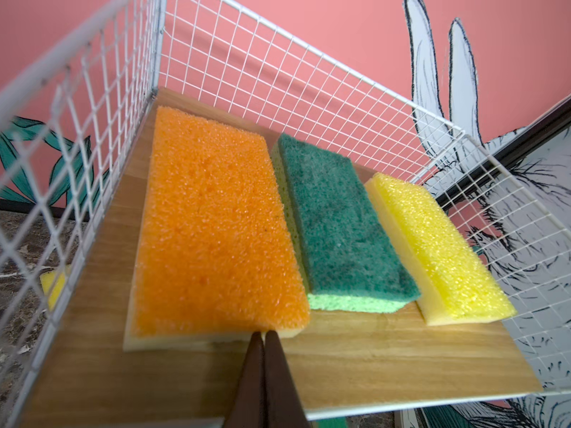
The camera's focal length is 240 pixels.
**Question:** Please give distance of the surface at 262,409 from the surface at 297,287. Answer in centimetres. Just the number.
**Answer:** 4.9

**Question:** The surface at 527,332 — depth (centimetres)? Just the number.
**Answer:** 54.1

**Question:** Estimate the true distance between the surface at 327,203 and the surface at 359,393. Answer in centimetres. Just the number.
**Answer:** 9.3

